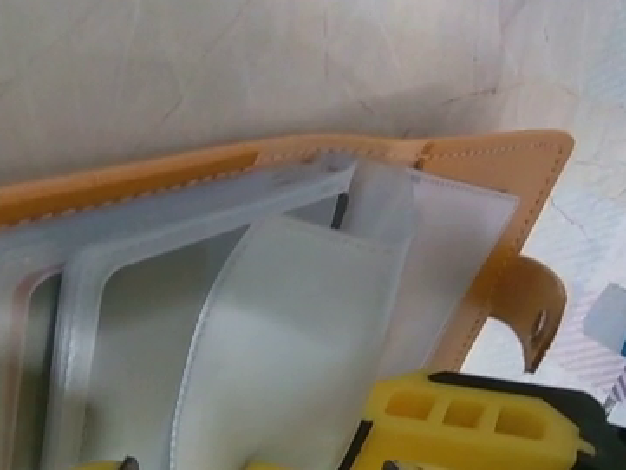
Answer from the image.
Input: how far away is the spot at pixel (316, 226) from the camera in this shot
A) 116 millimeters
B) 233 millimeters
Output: A
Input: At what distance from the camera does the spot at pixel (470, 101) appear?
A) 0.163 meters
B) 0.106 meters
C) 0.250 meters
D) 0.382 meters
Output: A
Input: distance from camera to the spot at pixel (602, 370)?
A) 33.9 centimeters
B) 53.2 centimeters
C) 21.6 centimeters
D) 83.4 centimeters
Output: B
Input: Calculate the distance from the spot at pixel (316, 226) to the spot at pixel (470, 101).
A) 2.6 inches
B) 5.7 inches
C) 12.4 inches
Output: A
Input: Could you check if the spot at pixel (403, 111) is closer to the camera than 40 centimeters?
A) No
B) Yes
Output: B
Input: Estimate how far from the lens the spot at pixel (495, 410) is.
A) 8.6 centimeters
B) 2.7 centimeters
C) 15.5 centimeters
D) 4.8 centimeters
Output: C
